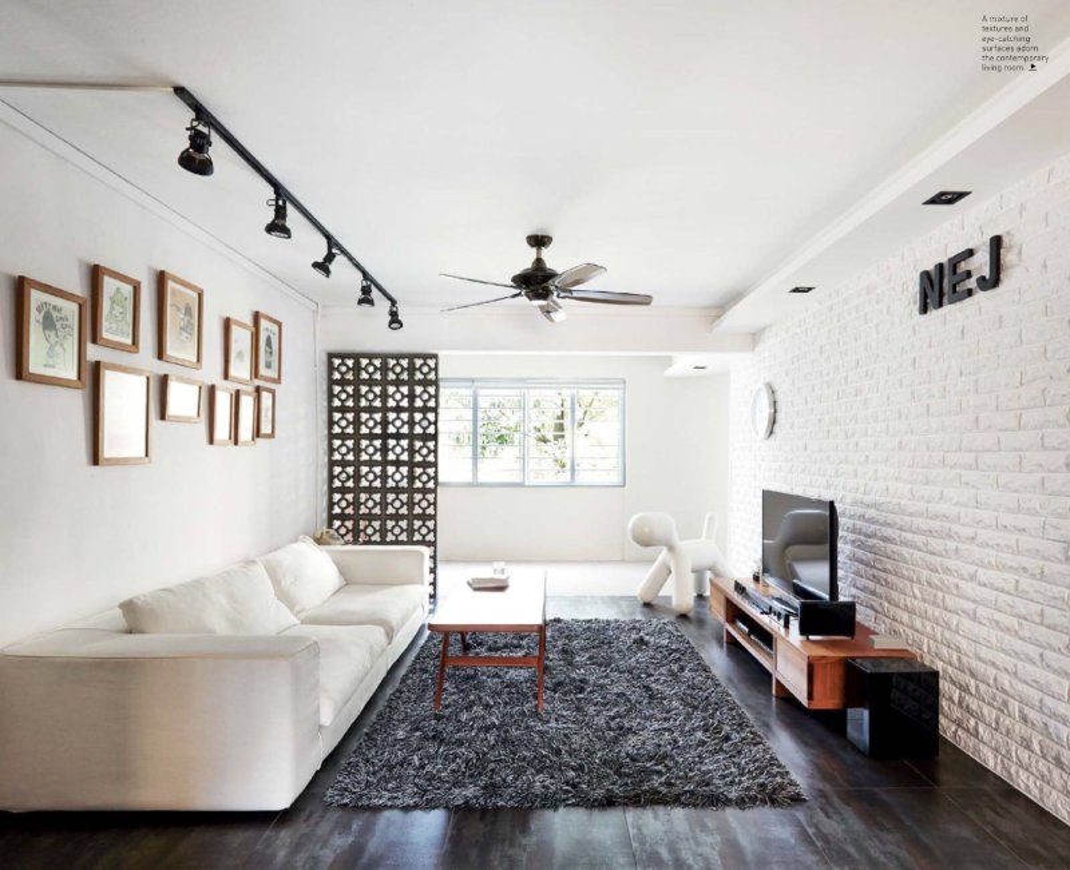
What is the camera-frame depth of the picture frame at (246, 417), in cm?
398.8
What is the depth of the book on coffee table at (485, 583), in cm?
398.2
